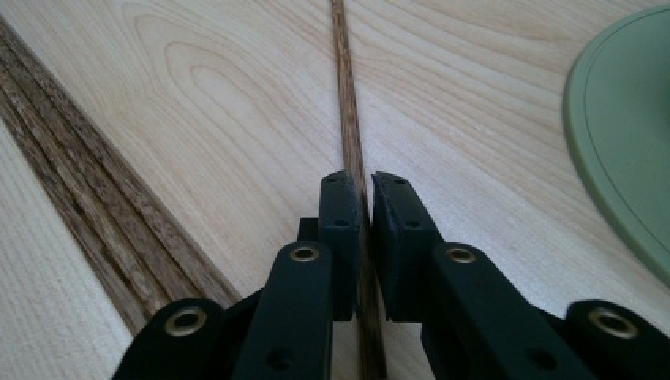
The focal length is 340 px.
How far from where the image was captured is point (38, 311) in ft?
0.340

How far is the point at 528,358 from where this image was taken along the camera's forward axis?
0.046 meters

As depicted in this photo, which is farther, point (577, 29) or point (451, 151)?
point (577, 29)

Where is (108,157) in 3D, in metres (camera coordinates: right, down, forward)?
(-0.085, -0.012, 0.128)

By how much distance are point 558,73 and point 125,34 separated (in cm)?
19.7

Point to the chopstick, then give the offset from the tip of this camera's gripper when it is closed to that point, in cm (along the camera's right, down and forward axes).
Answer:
(353, 149), offset (-0.2, -2.1, 1.4)

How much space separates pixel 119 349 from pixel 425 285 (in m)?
0.088

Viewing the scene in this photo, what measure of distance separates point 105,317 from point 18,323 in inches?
1.03

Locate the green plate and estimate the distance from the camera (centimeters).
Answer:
[624, 143], 11.8 centimeters

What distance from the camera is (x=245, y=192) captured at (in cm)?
12.0

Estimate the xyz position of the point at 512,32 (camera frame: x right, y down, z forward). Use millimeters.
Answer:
(80, -71, 154)

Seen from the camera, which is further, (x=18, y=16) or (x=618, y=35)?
(x=18, y=16)

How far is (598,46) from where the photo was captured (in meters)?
0.141

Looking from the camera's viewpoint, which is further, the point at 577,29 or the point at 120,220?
the point at 577,29

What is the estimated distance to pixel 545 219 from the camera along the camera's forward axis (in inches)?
4.37

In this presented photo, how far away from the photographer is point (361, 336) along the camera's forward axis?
0.290ft

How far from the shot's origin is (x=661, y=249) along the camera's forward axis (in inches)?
3.97

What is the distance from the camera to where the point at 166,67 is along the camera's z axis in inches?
6.00

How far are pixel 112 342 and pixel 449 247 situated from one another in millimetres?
97
